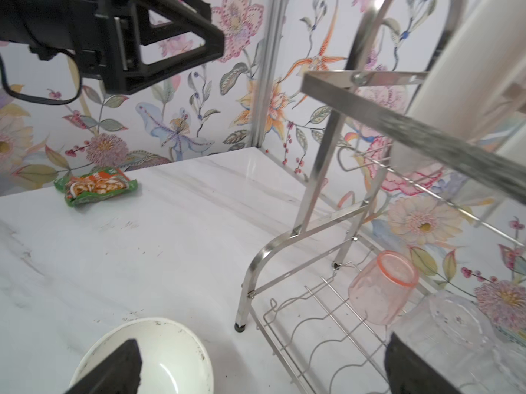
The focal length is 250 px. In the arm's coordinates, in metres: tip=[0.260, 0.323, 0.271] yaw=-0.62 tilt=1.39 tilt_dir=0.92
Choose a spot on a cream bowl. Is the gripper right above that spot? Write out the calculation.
Cream bowl: pixel (160, 377)
Where the gripper would land: below the picture
Error right in the picture ≈ -0.068 m
Error up in the picture ≈ 0.067 m
Picture right, in the arm's axes = (cos(yaw), sin(yaw)) = (cos(-0.62), sin(-0.62)) = (0.814, -0.581)
Picture up, in the arm's axes = (-sin(yaw), cos(yaw)) = (0.581, 0.814)
Move = error right × picture right + error up × picture up = -0.068 × (0.814, -0.581) + 0.067 × (0.581, 0.814) = (-0.016, 0.094) m
Target = tip + move = (0.260, 0.323) + (-0.016, 0.094) = (0.244, 0.417) m
Length of the move = √((-0.016)² + 0.094²) = 0.095 m
Lined up (within 0.02 m)? 0.095 ≥ 0.02, so no
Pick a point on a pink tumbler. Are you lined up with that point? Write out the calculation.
Pink tumbler: pixel (382, 286)
Where the gripper would land: below the picture
Error right in the picture ≈ 0.194 m
Error up in the picture ≈ 0.159 m
Picture right, in the arm's axes = (cos(yaw), sin(yaw)) = (cos(-0.62), sin(-0.62)) = (0.814, -0.581)
Picture up, in the arm's axes = (-sin(yaw), cos(yaw)) = (0.581, 0.814)
Move = error right × picture right + error up × picture up = 0.194 × (0.814, -0.581) + 0.159 × (0.581, 0.814) = (0.250, 0.017) m
Target = tip + move = (0.260, 0.323) + (0.250, 0.017) = (0.510, 0.340) m
Length of the move = √(0.250² + 0.017²) = 0.251 m
Lined up (within 0.02 m)? 0.251 ≥ 0.02, so no
